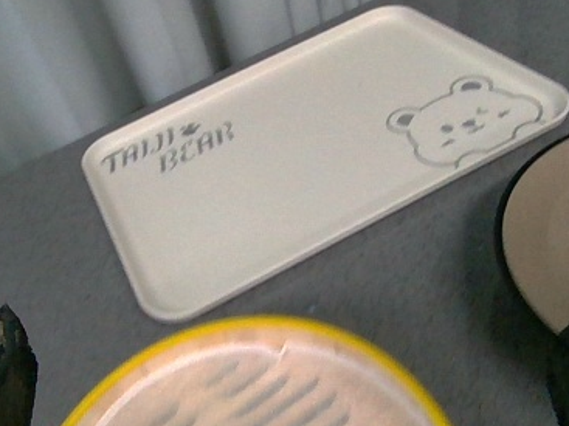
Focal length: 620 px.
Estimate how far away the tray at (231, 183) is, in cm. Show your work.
Actual span ≈ 38.8 cm
Edges: (114, 243), (494, 53)
Span in the image = √((494 - 114)² + (243 - 53)²) = 425 px
Depth = focal length × actual span / span in the image = 620 × 38.8 / 425 = 56.6 cm
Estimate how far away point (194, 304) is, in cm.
45.4
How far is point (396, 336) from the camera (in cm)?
39.5
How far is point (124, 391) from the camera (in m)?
0.353
